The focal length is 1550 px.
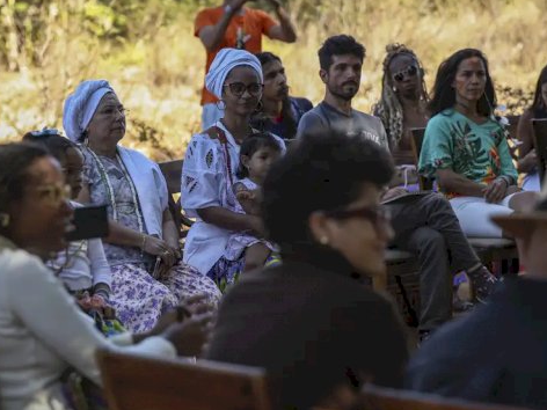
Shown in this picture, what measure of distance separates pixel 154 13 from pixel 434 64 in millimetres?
5995

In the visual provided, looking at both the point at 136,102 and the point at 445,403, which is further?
the point at 136,102

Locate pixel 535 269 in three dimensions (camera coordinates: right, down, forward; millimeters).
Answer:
(486, 119, 2879)

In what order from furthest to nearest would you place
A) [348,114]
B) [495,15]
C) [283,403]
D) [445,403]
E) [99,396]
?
[495,15] → [348,114] → [99,396] → [283,403] → [445,403]

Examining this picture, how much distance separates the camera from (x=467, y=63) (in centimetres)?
776

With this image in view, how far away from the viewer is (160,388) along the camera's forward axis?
2.89m

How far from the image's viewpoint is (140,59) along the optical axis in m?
20.3

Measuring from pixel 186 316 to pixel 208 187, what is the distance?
2.70 metres

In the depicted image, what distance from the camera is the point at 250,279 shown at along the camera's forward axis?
3249 mm

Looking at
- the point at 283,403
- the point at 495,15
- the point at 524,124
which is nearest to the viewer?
the point at 283,403

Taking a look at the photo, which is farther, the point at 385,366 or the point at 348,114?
the point at 348,114

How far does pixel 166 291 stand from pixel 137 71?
1357cm

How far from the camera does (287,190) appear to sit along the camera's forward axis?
341 cm

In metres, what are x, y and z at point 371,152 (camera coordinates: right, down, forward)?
(0.22, -0.12, 3.51)

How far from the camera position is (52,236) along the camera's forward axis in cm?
364

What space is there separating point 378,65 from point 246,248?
1119 cm

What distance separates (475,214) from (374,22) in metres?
12.4

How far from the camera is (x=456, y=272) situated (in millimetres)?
7135

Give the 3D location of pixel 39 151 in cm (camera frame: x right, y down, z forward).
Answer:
(-55, -13, 364)

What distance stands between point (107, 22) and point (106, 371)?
17.1 m

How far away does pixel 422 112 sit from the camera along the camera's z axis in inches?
348

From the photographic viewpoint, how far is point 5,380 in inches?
139
